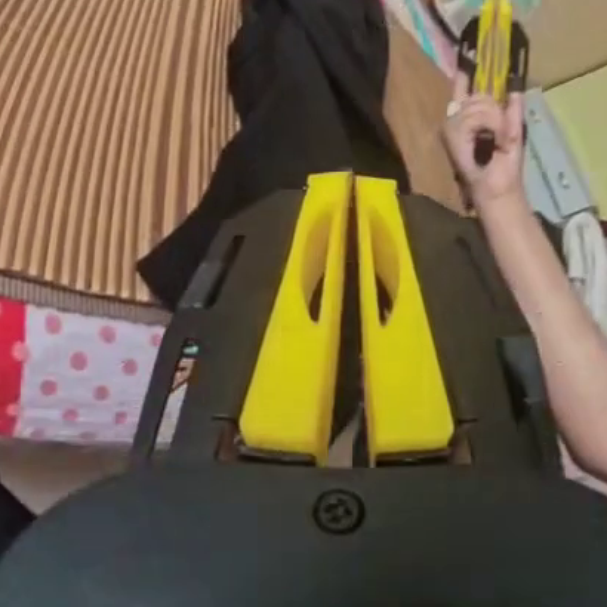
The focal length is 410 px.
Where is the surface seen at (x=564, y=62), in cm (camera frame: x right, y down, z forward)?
(158.1, -137.7, 187.3)

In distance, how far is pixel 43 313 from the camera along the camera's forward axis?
17.8 cm

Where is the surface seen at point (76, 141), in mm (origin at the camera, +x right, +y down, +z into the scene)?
(-128, -80, 200)

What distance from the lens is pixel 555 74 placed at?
1972 millimetres

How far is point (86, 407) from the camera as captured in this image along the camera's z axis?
0.659 feet

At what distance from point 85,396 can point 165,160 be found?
0.147 m

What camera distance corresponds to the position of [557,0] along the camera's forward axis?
1445 millimetres

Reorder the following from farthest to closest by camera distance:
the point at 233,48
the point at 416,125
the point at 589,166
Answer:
the point at 589,166
the point at 416,125
the point at 233,48

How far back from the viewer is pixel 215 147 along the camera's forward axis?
0.286m

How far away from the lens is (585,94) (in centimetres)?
195.2

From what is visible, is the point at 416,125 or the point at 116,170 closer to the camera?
the point at 116,170

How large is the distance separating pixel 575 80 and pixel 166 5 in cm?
275.8

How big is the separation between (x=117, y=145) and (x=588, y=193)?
7.907ft

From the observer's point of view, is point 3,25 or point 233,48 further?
point 233,48

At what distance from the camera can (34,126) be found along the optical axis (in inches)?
7.18

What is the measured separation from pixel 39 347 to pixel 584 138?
2694 millimetres

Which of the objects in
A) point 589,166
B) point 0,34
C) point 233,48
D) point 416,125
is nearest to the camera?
point 0,34

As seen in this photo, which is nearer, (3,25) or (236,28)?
(3,25)

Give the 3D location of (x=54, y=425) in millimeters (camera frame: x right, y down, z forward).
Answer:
(-124, 67, 192)

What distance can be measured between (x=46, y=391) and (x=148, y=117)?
174 millimetres

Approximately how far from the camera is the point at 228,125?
303mm

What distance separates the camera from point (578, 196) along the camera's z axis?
1.918 meters

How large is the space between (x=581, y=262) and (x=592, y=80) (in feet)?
6.513
